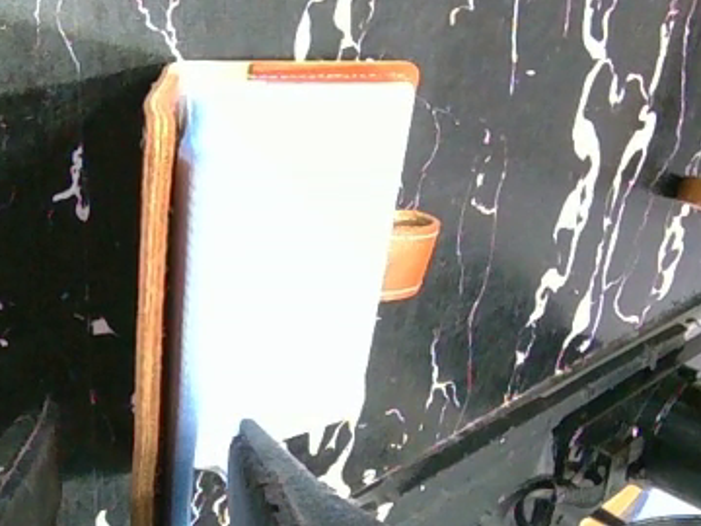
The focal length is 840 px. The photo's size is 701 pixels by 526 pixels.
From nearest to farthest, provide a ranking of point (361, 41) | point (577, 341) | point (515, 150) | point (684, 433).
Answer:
point (361, 41) → point (515, 150) → point (577, 341) → point (684, 433)

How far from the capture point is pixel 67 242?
0.171 metres

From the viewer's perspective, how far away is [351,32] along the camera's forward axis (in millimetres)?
219

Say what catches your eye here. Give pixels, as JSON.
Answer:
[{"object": "holder", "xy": [296, 242]}]

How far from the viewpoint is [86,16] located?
0.522 ft

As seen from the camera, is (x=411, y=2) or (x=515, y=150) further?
(x=515, y=150)

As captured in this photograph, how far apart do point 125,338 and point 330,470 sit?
11.0 centimetres

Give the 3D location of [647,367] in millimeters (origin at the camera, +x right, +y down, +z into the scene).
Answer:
(146, 54, 468)

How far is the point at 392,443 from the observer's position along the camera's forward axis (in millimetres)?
304

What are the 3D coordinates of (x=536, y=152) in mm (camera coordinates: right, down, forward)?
(60, -37, 311)

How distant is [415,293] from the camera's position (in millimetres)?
267

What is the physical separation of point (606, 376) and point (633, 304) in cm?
3.6

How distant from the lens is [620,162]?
0.364m

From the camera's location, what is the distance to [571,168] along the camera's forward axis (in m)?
0.333

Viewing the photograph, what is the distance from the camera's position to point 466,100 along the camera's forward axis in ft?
0.876

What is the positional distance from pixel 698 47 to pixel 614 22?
7.6 cm

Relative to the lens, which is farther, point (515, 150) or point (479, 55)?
point (515, 150)

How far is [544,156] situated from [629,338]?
0.159 metres
